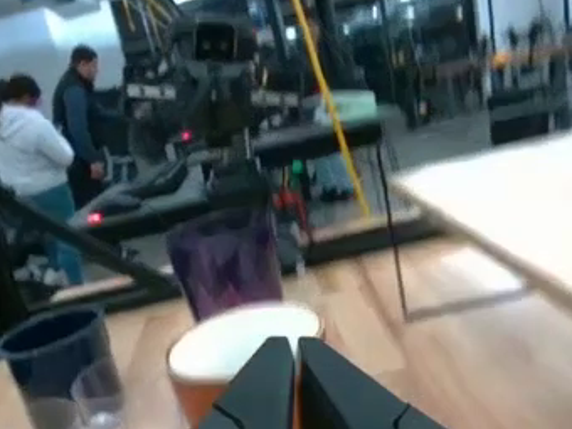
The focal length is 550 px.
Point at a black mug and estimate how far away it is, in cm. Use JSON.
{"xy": [63, 354], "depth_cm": 46.4}
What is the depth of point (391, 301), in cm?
59.1
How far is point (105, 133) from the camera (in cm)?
337.0
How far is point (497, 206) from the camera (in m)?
0.342
